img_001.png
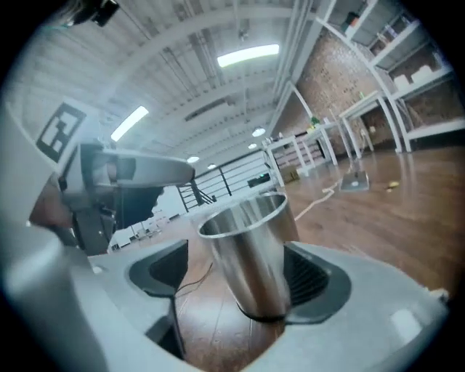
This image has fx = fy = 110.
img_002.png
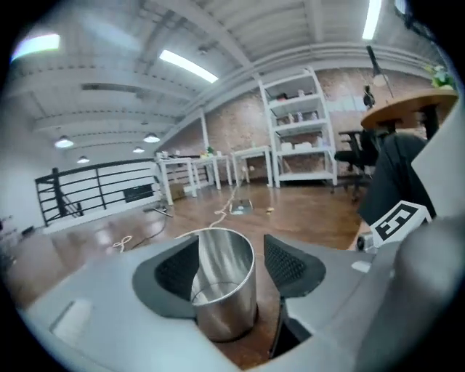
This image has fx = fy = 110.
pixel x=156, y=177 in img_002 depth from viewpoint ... 1.7 m
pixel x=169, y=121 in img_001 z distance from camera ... 2.5 m
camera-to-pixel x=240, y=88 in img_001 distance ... 2.3 m
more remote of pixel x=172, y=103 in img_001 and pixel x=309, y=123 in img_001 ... pixel x=309, y=123 in img_001
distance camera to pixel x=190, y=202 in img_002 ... 1.7 m
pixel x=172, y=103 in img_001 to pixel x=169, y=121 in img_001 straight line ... 0.5 m
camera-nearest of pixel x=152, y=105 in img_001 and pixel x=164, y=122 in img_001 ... pixel x=152, y=105 in img_001
